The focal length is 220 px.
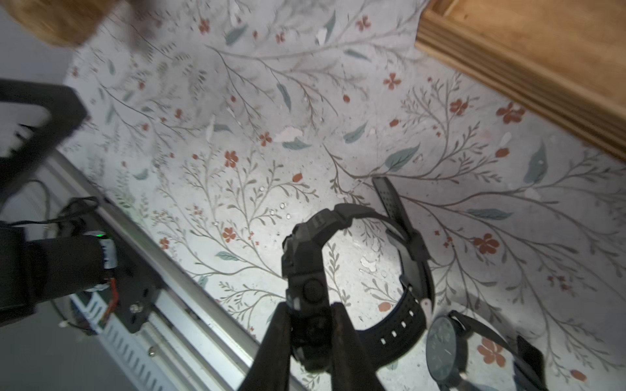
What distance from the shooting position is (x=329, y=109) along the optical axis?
210mm

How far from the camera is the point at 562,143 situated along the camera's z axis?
15.6cm

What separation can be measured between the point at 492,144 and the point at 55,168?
56.0cm

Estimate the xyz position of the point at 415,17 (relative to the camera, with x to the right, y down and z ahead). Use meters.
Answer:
(0.093, -0.144, 0.193)

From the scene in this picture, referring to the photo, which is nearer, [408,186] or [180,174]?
[408,186]

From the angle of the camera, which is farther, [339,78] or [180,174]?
[180,174]

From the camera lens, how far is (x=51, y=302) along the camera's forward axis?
0.30 m

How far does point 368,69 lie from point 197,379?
1.121 feet

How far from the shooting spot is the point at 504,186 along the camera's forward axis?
0.16 m

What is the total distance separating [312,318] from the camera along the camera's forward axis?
0.274 feet

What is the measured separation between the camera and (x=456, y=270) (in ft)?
0.56

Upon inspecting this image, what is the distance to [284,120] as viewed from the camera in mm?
224

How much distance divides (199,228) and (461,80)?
28.7cm

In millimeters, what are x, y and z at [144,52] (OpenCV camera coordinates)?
(-224, -176, 295)

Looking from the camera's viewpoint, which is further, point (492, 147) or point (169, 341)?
point (169, 341)

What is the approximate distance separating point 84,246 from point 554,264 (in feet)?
1.44

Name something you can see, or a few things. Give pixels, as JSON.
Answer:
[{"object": "black watch", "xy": [301, 256]}]

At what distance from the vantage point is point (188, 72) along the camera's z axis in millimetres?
268
